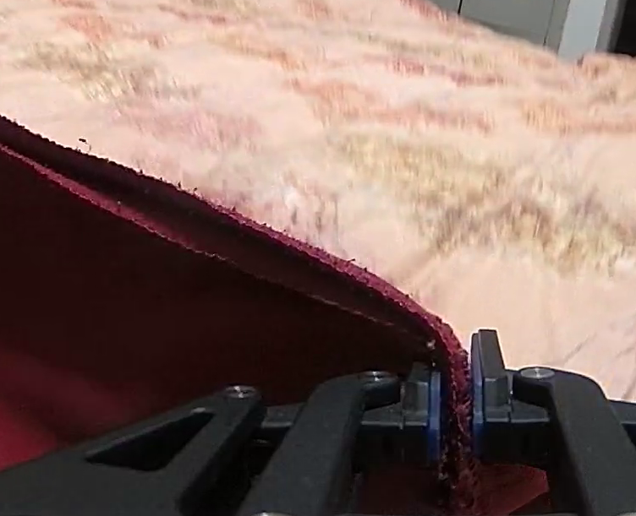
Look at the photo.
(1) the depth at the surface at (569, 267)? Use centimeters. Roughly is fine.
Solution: ~38 cm
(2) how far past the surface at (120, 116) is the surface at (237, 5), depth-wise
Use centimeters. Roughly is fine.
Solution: ~80 cm
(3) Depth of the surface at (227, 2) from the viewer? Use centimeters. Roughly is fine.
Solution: ~138 cm
